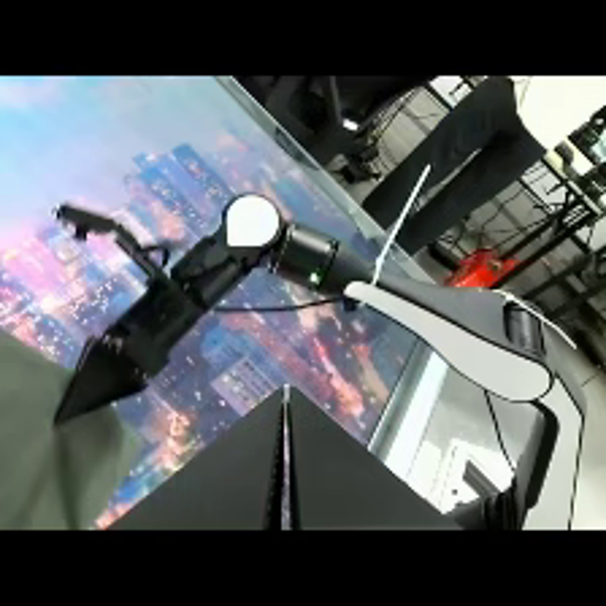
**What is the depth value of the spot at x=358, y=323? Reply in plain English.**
I'd say 1.006 m.

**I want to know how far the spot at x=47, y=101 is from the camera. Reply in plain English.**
Roughly 0.852 m.

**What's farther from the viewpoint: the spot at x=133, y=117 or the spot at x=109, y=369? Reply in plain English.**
The spot at x=133, y=117, it's more distant.

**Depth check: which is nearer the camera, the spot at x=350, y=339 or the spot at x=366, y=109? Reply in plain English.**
That's the spot at x=350, y=339.

